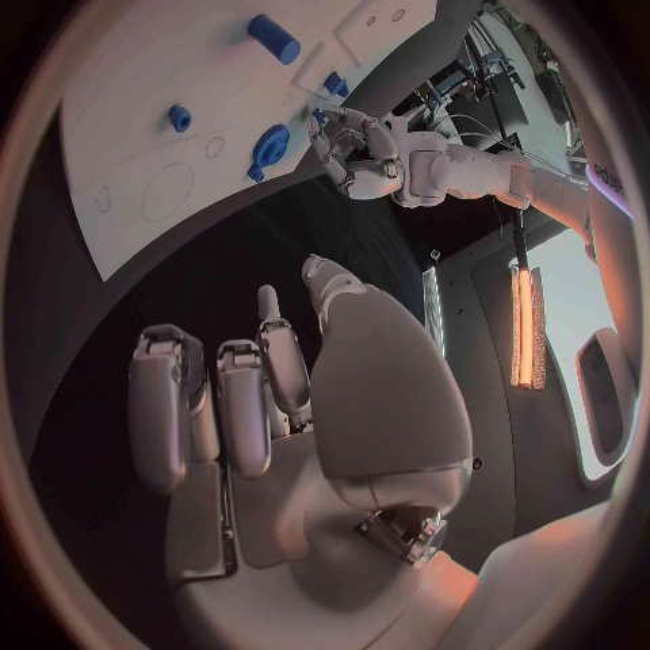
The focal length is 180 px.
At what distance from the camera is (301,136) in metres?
0.266

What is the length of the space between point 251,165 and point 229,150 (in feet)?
0.223

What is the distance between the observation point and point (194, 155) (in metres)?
0.128

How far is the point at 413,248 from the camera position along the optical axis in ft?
8.195

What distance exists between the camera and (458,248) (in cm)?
215.2

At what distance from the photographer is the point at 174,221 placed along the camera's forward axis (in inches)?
6.78

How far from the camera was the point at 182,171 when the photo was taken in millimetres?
129

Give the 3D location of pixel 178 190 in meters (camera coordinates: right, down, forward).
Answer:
(-0.157, -0.119, 0.143)

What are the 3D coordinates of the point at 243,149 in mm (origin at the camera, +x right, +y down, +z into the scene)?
(-102, -185, 185)

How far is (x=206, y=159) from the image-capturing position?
147mm

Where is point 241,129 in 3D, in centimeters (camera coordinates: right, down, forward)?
(-9.2, -18.1, 15.3)

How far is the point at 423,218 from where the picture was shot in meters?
2.237

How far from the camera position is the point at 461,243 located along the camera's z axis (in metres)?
2.095
